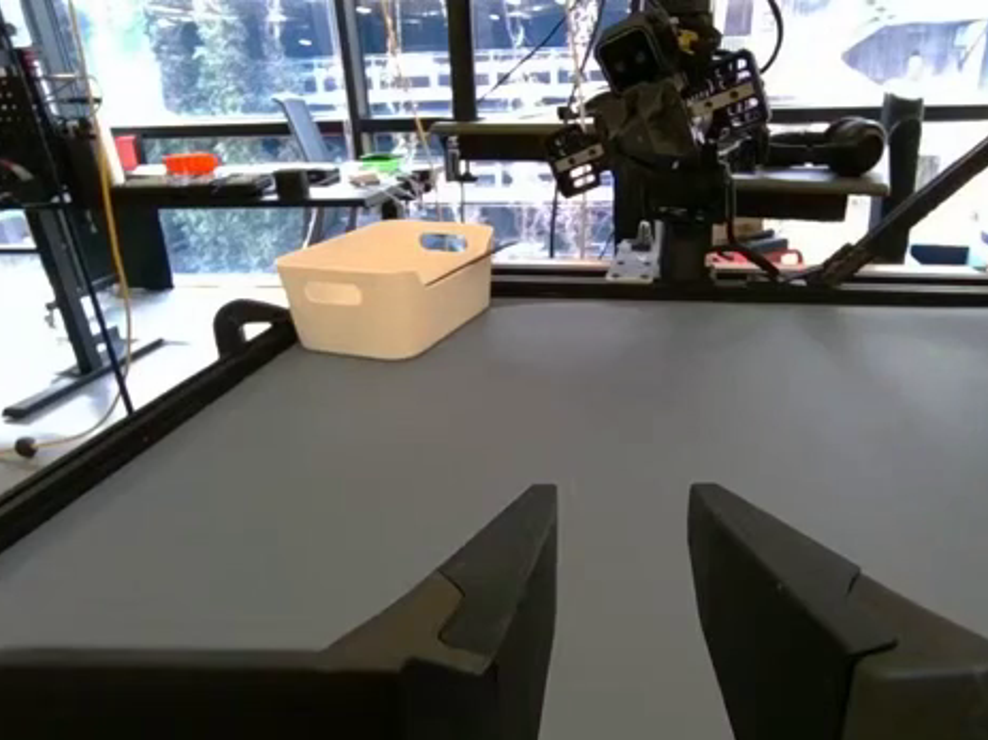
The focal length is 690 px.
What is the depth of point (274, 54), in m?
3.148
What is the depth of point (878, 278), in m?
0.728
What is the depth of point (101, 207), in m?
2.081
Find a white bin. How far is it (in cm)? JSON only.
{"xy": [383, 295], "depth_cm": 56.8}
